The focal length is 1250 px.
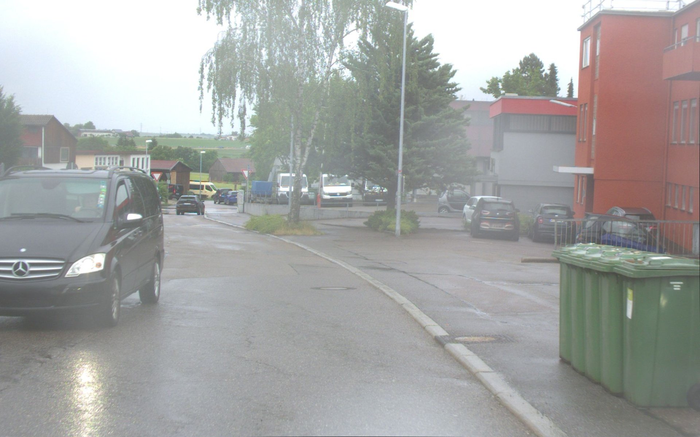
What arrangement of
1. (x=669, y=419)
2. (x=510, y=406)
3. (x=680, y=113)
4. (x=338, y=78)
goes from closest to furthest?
(x=669, y=419) → (x=510, y=406) → (x=338, y=78) → (x=680, y=113)

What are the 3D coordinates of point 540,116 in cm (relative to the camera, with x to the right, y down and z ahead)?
(1013, -509, 6550)

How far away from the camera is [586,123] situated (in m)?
65.3

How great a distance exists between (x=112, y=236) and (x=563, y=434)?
26.0 ft

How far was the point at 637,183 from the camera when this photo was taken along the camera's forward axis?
52662 millimetres

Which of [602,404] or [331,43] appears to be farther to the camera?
[331,43]

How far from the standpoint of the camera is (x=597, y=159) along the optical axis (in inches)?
2214

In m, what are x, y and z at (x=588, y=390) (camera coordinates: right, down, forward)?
(1.91, 1.39, 9.91)

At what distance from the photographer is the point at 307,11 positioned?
48.3 metres

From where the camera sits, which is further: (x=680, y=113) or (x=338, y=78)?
(x=680, y=113)

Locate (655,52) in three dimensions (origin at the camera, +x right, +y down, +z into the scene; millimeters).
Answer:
(12876, -6699, 52283)

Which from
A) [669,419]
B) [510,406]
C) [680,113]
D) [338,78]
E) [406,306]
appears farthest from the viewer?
[680,113]

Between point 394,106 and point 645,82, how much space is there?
35.9 feet

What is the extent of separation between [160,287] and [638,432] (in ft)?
35.2

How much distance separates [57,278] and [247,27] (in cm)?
3478

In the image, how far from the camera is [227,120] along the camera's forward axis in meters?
47.6

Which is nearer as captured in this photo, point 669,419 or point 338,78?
point 669,419

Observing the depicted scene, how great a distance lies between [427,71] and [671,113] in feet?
36.6

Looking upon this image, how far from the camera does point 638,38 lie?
52339 millimetres

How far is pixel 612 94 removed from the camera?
2068 inches

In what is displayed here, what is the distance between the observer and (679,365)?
879cm

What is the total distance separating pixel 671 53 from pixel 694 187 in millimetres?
6353

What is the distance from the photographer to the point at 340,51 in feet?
163
